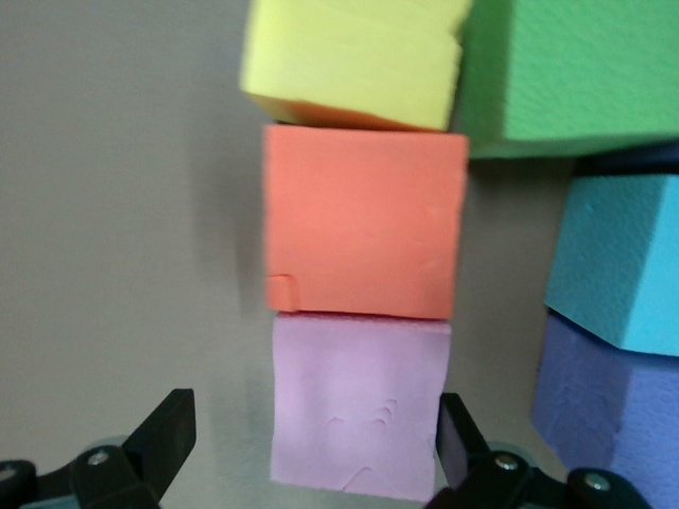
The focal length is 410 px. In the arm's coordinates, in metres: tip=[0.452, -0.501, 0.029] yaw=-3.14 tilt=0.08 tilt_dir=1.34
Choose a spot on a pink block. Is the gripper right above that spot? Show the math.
Pink block: pixel (359, 381)
Spot straight below the gripper: (317, 414)
Error right in the picture ≈ 0.017 m
Error up in the picture ≈ 0.024 m
Picture right, in the arm's axes = (cos(yaw), sin(yaw)) = (cos(-3.14), sin(-3.14)) = (-1.000, -0.002)
Picture up, in the arm's axes = (-sin(yaw), cos(yaw)) = (0.002, -1.000)
Move = error right × picture right + error up × picture up = 0.017 × (-1.000, -0.002) + 0.024 × (0.002, -1.000) = (-0.017, -0.024) m
Target = tip + move = (0.452, -0.501) + (-0.017, -0.024) = (0.435, -0.525) m
Distance to move = √((-0.017)² + (-0.024)²) = 0.029 m
Lined up (within 0.02 m)? 0.029 ≥ 0.02, so no
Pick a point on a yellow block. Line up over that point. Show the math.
Yellow block: pixel (359, 64)
Spot straight below the gripper: (317, 414)
Error right in the picture ≈ 0.018 m
Error up in the picture ≈ 0.125 m
Picture right, in the arm's axes = (cos(yaw), sin(yaw)) = (cos(-3.14), sin(-3.14)) = (-1.000, -0.002)
Picture up, in the arm's axes = (-sin(yaw), cos(yaw)) = (0.002, -1.000)
Move = error right × picture right + error up × picture up = 0.018 × (-1.000, -0.002) + 0.125 × (0.002, -1.000) = (-0.018, -0.125) m
Target = tip + move = (0.452, -0.501) + (-0.018, -0.125) = (0.434, -0.626) m
Distance to move = √((-0.018)² + (-0.125)²) = 0.126 m
Lined up already (within 0.02 m)? 0.126 ≥ 0.02, so no
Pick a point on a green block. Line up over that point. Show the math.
Green block: pixel (564, 76)
Spot straight below the gripper: (317, 414)
Error right in the picture ≈ 0.080 m
Error up in the picture ≈ 0.121 m
Picture right, in the arm's axes = (cos(yaw), sin(yaw)) = (cos(-3.14), sin(-3.14)) = (-1.000, -0.002)
Picture up, in the arm's axes = (-sin(yaw), cos(yaw)) = (0.002, -1.000)
Move = error right × picture right + error up × picture up = 0.080 × (-1.000, -0.002) + 0.121 × (0.002, -1.000) = (-0.080, -0.121) m
Target = tip + move = (0.452, -0.501) + (-0.080, -0.121) = (0.372, -0.622) m
Distance to move = √((-0.080)² + (-0.121)²) = 0.145 m
Lined up already (within 0.02 m)? 0.145 ≥ 0.02, so no
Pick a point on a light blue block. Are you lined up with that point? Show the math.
Light blue block: pixel (613, 278)
Spot straight below the gripper: (317, 414)
Error right in the picture ≈ 0.110 m
Error up in the picture ≈ 0.056 m
Picture right, in the arm's axes = (cos(yaw), sin(yaw)) = (cos(-3.14), sin(-3.14)) = (-1.000, -0.002)
Picture up, in the arm's axes = (-sin(yaw), cos(yaw)) = (0.002, -1.000)
Move = error right × picture right + error up × picture up = 0.110 × (-1.000, -0.002) + 0.056 × (0.002, -1.000) = (-0.110, -0.056) m
Target = tip + move = (0.452, -0.501) + (-0.110, -0.056) = (0.342, -0.557) m
Distance to move = √((-0.110)² + (-0.056)²) = 0.123 m
Lined up (within 0.02 m)? 0.123 ≥ 0.02, so no
